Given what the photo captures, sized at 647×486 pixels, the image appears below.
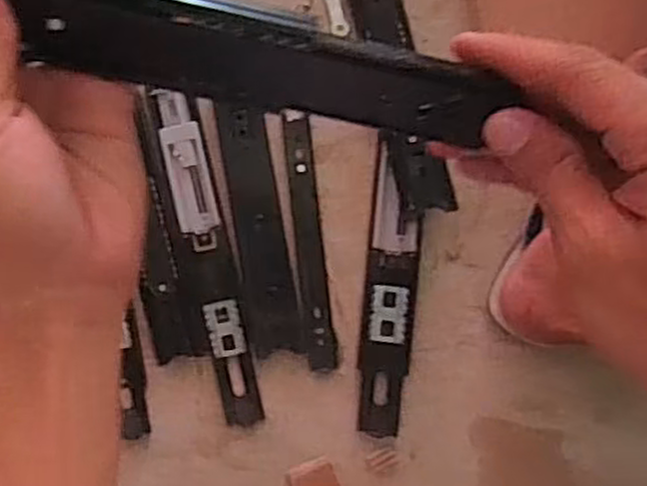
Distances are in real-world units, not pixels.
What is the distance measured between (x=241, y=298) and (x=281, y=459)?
0.478 ft

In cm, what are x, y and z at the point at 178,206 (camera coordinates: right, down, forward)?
(-13.3, -3.3, 66.9)

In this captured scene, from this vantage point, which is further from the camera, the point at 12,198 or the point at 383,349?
the point at 383,349

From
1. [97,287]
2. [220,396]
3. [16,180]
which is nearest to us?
[16,180]

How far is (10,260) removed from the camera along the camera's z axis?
254mm

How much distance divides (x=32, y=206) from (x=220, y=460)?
0.470 m

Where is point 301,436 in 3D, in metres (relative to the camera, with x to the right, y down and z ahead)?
(-0.024, 0.171, 0.675)

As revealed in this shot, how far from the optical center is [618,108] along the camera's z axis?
272 mm

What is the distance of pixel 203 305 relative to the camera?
2.189ft

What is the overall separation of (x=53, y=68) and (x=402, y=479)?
1.701ft

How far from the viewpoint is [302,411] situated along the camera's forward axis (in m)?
0.676

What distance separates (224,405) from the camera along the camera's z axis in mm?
669

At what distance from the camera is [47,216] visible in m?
0.252

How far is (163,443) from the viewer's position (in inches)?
26.19

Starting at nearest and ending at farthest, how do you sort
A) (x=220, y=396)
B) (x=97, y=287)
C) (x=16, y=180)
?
(x=16, y=180) < (x=97, y=287) < (x=220, y=396)

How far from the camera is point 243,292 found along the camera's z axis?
0.676 metres

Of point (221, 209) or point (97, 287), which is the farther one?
point (221, 209)

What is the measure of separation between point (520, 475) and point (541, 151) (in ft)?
1.558

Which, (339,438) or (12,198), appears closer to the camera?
(12,198)

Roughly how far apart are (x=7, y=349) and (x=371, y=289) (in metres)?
0.448

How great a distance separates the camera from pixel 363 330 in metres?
0.684

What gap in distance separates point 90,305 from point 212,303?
394mm

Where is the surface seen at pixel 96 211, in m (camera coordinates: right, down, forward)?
(-0.087, -0.012, 0.274)
